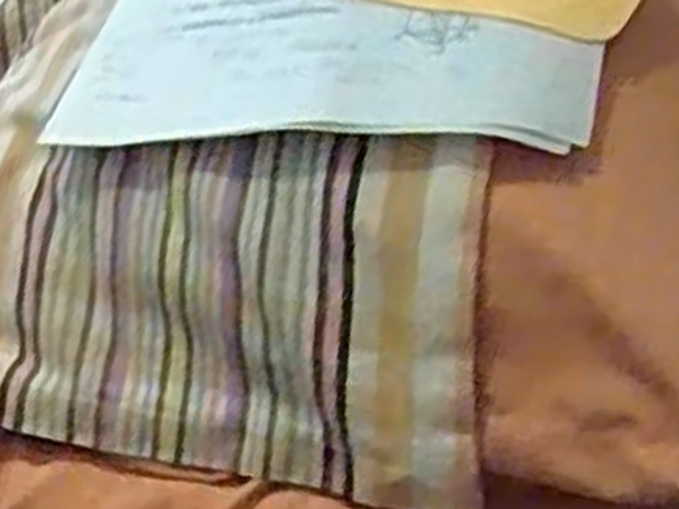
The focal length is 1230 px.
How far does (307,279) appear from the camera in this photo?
44.1cm

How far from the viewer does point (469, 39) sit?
458 mm

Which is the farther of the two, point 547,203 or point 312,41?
point 312,41

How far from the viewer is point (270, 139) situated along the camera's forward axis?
17.43 inches

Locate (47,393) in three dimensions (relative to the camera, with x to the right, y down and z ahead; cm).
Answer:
(-11.3, 5.4, 46.8)

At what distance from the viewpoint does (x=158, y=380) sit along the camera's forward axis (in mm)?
461

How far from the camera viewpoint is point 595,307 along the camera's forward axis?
1.353ft

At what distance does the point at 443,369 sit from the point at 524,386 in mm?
27

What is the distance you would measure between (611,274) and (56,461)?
0.22 meters

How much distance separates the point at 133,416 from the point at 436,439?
0.12 m

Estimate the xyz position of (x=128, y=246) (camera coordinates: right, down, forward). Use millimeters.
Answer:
(-83, -3, 476)

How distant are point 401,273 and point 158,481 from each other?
122mm

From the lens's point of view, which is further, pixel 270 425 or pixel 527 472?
pixel 270 425

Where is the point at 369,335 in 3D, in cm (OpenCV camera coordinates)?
(1.1, 2.8, 43.2)

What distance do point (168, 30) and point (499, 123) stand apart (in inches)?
6.43

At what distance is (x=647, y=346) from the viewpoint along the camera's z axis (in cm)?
40.4

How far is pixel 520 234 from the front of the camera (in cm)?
42.2

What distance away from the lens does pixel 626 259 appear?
0.42 metres

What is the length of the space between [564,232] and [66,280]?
198mm

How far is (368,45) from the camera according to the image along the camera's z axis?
0.46 m

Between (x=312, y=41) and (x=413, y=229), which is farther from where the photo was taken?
(x=312, y=41)
